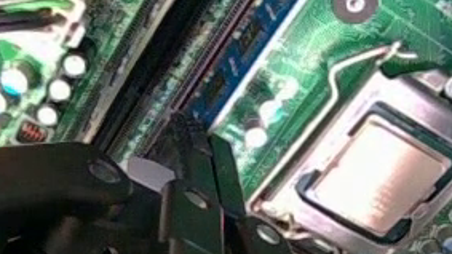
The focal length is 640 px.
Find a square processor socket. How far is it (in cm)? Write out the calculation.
Position in the image: (384, 173)
Edges: (344, 218), (414, 140)
Apparent span = √((414 − 344)² + (218 − 140)²) = 105 px
True span ≈ 3.2 cm
Distance = focal length × true span / apparent span = 640 × 3.2 / 105 = 19.5 cm
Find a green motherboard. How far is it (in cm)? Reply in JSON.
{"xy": [409, 0], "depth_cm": 16.6}
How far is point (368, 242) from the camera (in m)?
0.202
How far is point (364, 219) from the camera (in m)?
0.197
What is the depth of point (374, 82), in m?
0.174
